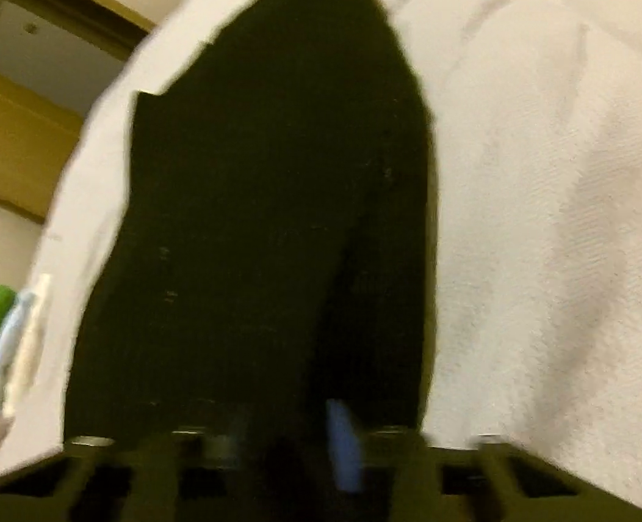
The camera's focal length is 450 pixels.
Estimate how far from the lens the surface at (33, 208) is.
Around 182.8 centimeters.

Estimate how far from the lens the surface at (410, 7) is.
Around 32.5 centimeters.

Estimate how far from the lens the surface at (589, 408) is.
Around 12.9 centimeters.

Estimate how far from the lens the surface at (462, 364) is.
Around 17.3 centimeters.

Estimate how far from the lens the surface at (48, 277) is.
Around 80.8 centimeters.

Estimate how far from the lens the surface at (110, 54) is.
Around 294.7 centimeters.

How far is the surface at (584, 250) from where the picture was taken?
Maybe 15.2 centimeters.

